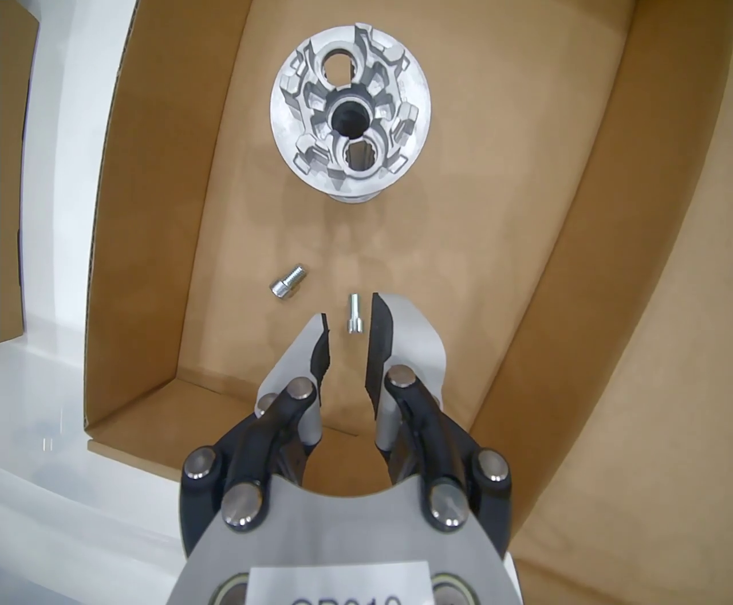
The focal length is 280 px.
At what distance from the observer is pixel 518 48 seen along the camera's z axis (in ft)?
0.480

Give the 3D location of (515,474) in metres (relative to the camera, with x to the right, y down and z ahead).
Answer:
(0.081, 0.094, 0.142)

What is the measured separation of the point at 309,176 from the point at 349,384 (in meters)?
0.137

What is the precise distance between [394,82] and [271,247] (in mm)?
110

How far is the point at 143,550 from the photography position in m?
0.237

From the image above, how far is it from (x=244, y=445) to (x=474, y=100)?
0.656 feet

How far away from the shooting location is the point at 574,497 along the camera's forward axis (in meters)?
0.121

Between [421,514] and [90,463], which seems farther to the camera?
[90,463]

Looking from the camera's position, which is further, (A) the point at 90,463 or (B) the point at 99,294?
(A) the point at 90,463

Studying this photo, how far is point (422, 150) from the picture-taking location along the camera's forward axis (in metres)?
0.162

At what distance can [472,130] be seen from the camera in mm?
159

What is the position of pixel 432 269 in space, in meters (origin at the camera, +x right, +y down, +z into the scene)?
(0.045, -0.018, 0.177)

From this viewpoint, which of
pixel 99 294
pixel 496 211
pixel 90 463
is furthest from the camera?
pixel 90 463

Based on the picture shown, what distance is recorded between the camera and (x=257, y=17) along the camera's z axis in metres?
0.136

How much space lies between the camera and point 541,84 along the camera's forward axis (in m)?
0.150

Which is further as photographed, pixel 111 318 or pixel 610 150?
pixel 610 150

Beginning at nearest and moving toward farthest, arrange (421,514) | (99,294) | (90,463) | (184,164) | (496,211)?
(421,514), (99,294), (184,164), (496,211), (90,463)

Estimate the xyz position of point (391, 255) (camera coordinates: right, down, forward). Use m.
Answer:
(0.018, -0.026, 0.174)

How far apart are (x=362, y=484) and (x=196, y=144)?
0.672 ft

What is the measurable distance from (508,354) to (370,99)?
0.555ft

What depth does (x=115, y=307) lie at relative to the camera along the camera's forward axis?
4.75 inches

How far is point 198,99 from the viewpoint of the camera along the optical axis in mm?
127

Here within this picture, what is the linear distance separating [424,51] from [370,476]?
0.248m
